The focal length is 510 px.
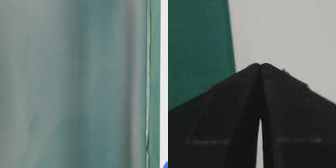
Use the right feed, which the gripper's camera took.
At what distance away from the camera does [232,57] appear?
0.368 metres

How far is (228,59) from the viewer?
0.360m

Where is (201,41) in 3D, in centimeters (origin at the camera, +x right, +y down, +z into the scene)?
(-3.7, -3.0, 36.7)

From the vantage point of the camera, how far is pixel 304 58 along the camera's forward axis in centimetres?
36.5

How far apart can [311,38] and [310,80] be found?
1.47 inches

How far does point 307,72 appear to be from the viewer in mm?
358

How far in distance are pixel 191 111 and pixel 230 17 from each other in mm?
297

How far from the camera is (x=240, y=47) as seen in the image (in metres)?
0.377

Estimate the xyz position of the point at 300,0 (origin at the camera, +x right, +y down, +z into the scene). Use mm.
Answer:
(38, -66, 398)

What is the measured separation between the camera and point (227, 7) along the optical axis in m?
0.396

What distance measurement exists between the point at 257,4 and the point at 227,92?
0.959 ft

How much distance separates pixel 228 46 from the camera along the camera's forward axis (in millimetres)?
370

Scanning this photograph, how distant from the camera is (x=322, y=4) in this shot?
393mm

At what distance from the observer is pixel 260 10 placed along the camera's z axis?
0.396m

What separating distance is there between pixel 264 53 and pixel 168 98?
0.078 metres

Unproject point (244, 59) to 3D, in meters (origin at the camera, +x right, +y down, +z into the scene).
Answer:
(-0.006, -0.018, 0.370)
